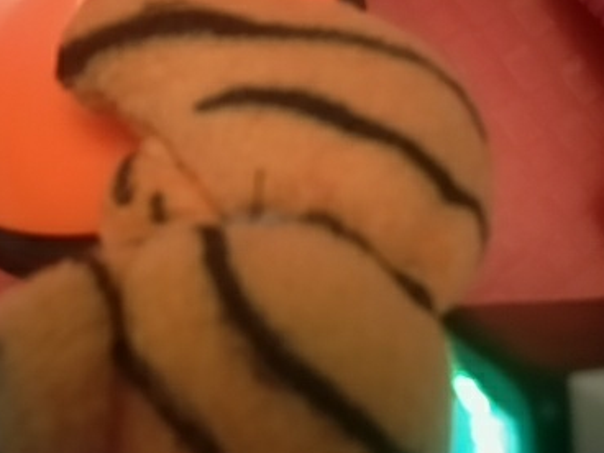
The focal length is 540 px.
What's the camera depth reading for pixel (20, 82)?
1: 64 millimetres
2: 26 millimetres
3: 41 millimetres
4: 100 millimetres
1
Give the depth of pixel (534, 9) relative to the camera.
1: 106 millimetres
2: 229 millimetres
1
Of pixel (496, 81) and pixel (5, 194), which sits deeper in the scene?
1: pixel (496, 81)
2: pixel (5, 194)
1
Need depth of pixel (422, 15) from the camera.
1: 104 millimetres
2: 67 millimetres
1
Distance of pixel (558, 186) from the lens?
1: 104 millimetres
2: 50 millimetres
1
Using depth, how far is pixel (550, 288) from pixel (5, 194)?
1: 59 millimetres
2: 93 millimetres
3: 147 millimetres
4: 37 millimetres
2
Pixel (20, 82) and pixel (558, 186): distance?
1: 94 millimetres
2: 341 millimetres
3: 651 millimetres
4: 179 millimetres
1
